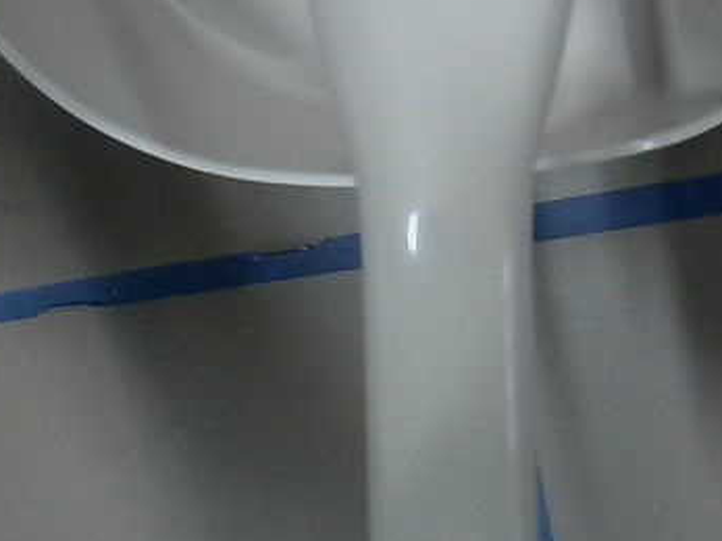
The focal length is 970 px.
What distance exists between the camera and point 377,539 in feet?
0.417

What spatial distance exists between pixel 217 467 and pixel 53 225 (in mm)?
89

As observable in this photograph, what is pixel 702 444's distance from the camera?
24.4 centimetres

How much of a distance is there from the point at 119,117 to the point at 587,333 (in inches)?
4.97

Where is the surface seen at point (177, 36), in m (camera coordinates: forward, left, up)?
(0.252, 0.047, 0.060)

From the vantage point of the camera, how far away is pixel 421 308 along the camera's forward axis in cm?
12.4

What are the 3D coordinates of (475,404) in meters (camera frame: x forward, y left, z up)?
(0.123, -0.015, -0.017)

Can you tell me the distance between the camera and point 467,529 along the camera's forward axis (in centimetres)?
12.3

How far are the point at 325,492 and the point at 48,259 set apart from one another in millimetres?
110

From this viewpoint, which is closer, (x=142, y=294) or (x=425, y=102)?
(x=425, y=102)

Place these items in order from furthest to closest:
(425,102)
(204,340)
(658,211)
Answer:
(204,340) > (658,211) > (425,102)

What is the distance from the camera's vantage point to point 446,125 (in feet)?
0.396

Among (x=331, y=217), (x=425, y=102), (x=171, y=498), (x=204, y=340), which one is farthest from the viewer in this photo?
(x=171, y=498)

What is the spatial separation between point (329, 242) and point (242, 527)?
0.099 meters

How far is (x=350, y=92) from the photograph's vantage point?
4.98 inches

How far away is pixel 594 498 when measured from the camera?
25.8 centimetres

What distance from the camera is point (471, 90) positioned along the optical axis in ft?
0.395

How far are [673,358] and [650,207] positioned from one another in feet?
0.129

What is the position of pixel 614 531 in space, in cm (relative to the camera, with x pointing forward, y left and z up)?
(25.9, -6.9, -7.1)

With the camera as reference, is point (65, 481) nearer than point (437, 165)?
No

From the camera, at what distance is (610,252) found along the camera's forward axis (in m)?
0.239

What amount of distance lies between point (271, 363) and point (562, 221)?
3.71 inches

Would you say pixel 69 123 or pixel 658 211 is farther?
pixel 69 123
